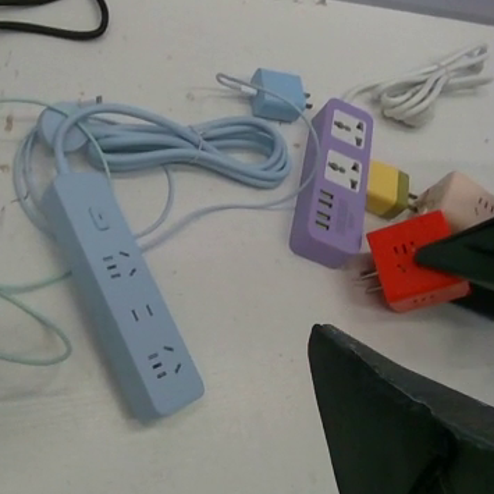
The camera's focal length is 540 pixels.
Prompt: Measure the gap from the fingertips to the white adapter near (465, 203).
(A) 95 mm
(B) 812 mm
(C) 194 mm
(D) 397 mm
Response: (D) 397 mm

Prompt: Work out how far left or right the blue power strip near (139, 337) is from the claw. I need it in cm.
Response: Left 1.7 cm

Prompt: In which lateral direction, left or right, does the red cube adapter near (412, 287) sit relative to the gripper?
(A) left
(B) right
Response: (B) right

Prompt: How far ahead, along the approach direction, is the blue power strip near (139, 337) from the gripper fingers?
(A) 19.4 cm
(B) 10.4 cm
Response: (B) 10.4 cm

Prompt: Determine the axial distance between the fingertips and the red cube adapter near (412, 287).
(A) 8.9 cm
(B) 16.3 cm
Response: (B) 16.3 cm

